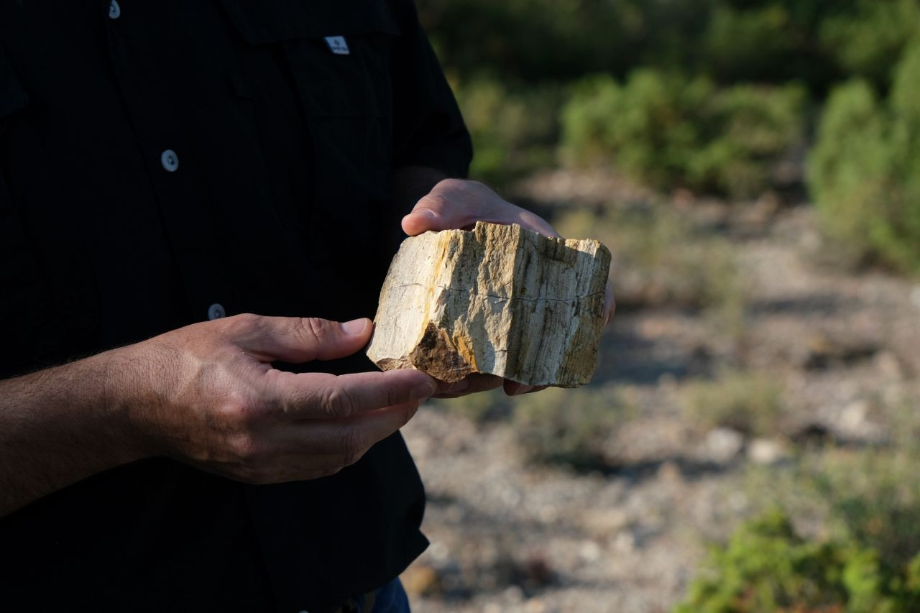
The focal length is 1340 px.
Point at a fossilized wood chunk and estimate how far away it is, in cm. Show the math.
Position in the image: (494, 307)
Opposite edges: (378, 308), (603, 303)
Size in pixels = √((603 − 378)² + (308 − 303)²) = 225 px
Real size ≈ 12.0 cm
Distance = focal length × real size ÷ size in pixels = 1340 × 12.0 ÷ 225 = 71.5 cm
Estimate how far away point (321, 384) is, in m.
0.618
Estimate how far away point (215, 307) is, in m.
0.696
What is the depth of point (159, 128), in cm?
68.4
